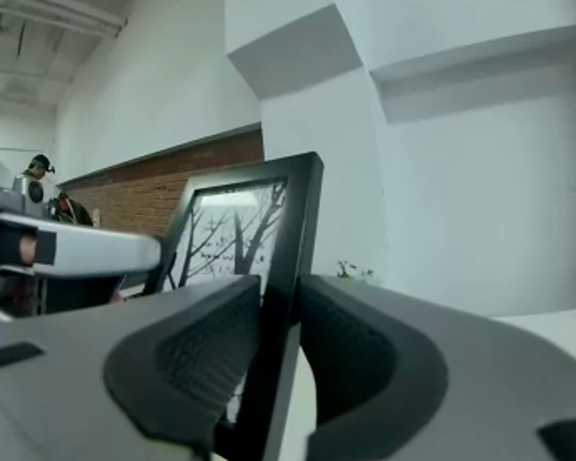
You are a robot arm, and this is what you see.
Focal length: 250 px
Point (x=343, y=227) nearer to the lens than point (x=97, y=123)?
Yes.
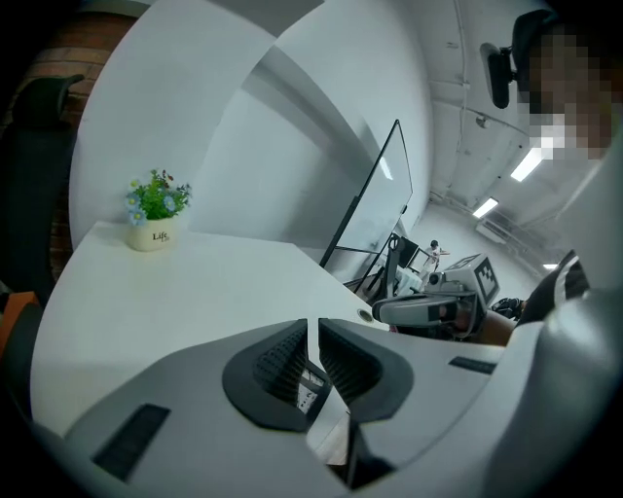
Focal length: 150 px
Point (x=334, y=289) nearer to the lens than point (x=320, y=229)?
Yes.
